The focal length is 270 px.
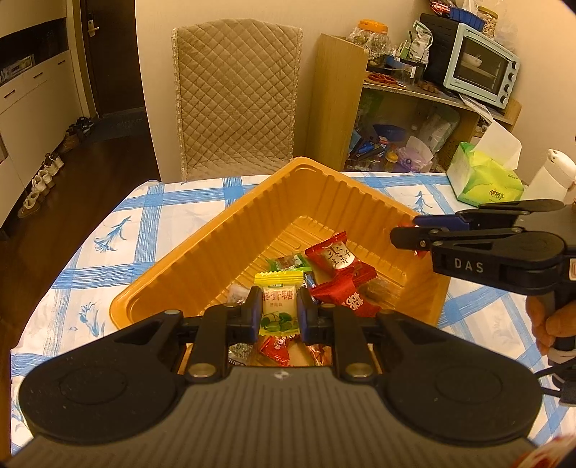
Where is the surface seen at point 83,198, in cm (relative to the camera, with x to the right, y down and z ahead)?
(-129.5, -19.3, 140.5)

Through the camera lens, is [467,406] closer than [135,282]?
Yes

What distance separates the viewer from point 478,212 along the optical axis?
0.176 meters

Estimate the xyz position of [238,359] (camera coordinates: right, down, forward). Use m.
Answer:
(-0.034, 0.105, 0.195)

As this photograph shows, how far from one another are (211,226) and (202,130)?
76.1cm

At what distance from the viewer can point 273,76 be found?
0.808m

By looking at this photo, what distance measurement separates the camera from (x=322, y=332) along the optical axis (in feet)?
0.307

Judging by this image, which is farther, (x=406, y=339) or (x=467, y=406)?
(x=406, y=339)

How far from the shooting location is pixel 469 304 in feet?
0.863

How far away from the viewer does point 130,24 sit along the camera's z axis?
1626 mm

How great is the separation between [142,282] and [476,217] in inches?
10.81

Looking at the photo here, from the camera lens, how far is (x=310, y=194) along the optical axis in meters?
0.324

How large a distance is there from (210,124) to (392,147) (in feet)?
2.332

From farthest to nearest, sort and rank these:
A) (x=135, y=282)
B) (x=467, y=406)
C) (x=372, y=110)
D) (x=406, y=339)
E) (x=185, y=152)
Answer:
1. (x=372, y=110)
2. (x=185, y=152)
3. (x=135, y=282)
4. (x=406, y=339)
5. (x=467, y=406)

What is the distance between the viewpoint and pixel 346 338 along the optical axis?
0.076m

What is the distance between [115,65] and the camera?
1.899 metres

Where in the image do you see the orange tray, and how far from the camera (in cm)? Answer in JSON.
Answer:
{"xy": [202, 263], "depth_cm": 23.1}

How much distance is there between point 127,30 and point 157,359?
2.826 metres

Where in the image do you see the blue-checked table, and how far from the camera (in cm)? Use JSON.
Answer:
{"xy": [108, 230], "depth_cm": 29.9}
